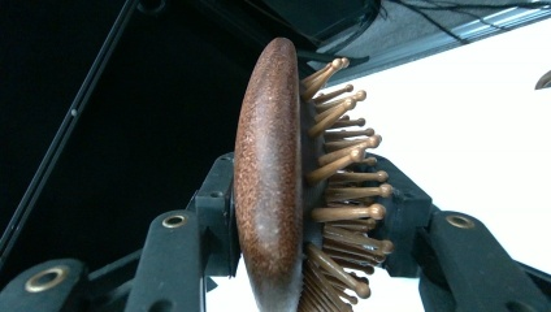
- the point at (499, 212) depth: 24.9 cm
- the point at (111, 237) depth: 113.7 cm
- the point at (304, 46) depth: 167.0 cm
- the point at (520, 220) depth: 23.6 cm
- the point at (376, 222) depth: 8.4 cm
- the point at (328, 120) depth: 8.5 cm
